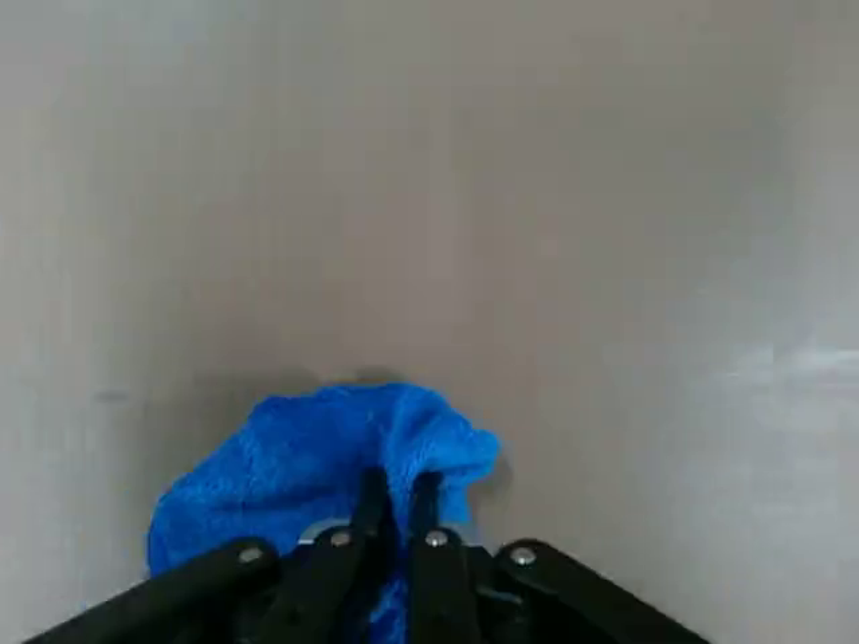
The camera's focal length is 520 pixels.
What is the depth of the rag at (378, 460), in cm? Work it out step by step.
Real span ~ 9.6 cm
Opposite edges: (166, 492), (498, 442)
Span in the image = sqrt((498 - 166)**2 + (492 - 442)**2) = 336 px
Distance = focal length * real span / span in the image = 520 * 9.6 / 336 = 14.9 cm
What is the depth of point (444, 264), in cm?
16.8
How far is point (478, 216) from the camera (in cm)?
16.8
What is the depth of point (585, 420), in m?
0.175
